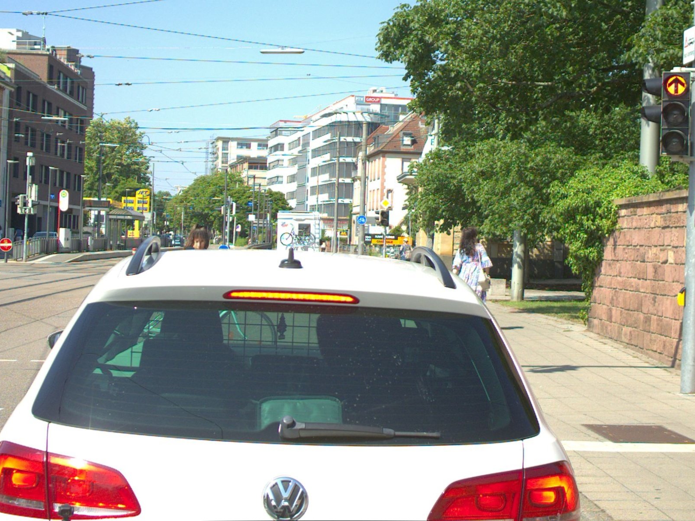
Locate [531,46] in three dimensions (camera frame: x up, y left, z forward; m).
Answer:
(3.94, -3.40, 27.61)

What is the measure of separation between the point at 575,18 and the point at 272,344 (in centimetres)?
2019

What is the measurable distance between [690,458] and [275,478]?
23.2 feet

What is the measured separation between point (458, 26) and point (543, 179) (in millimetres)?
15798

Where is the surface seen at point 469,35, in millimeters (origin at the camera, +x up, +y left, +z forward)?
(3914, -2148, 26134)

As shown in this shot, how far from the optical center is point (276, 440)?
3815mm

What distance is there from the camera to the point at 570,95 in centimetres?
3306

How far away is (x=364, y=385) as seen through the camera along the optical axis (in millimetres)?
3875

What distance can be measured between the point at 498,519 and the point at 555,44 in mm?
23257

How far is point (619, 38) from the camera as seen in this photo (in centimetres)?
2634

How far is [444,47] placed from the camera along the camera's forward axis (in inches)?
1098

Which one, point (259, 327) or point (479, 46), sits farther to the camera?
point (479, 46)

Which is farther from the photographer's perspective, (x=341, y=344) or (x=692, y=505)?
(x=692, y=505)

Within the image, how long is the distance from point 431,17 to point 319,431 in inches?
902

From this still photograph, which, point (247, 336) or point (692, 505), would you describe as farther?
point (692, 505)

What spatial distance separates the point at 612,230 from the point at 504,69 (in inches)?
183

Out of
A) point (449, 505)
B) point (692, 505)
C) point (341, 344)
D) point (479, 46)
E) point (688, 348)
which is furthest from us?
point (479, 46)

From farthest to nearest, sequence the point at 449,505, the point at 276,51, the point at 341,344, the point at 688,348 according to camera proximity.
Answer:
the point at 276,51
the point at 688,348
the point at 341,344
the point at 449,505

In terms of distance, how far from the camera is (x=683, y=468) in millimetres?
9633

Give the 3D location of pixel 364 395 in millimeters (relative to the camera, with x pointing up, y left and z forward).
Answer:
(-328, -40, 3647)

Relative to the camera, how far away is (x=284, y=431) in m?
3.76

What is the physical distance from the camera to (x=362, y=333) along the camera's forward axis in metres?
3.89

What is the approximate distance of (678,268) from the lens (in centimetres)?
1844
